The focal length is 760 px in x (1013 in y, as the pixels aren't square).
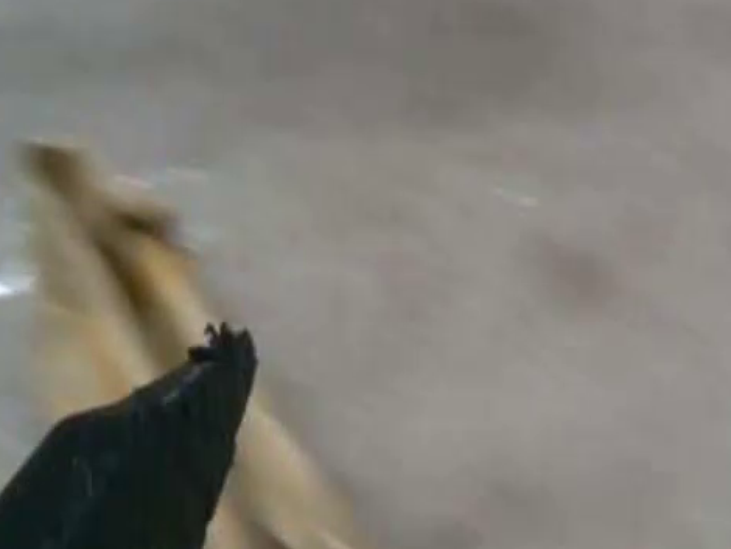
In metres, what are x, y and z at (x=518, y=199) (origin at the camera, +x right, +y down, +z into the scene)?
(0.078, -0.028, 0.376)

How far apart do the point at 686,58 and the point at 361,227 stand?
0.225 metres

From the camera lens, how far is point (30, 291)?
0.338 meters

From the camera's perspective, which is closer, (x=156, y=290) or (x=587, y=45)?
(x=156, y=290)

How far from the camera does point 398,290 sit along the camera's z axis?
1.134ft

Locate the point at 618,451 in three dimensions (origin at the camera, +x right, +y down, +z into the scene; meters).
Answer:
(0.108, 0.057, 0.307)

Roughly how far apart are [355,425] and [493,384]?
61mm

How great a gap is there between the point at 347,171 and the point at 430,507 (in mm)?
140

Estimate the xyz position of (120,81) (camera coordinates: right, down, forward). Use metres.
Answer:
(-0.115, -0.069, 0.402)

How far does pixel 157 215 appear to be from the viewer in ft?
0.987

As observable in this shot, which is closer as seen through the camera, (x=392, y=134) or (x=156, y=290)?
(x=156, y=290)

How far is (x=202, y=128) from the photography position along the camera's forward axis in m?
0.388

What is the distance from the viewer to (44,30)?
16.40 inches

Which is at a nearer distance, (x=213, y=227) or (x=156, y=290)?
(x=156, y=290)

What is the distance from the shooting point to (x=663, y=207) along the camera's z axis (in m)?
0.379

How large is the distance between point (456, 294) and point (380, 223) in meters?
0.046

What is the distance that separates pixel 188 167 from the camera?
37.5cm

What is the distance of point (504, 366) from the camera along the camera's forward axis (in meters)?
0.327

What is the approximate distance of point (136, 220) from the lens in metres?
0.295

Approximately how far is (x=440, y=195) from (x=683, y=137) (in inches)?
5.74

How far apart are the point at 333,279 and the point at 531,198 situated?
10.5 centimetres
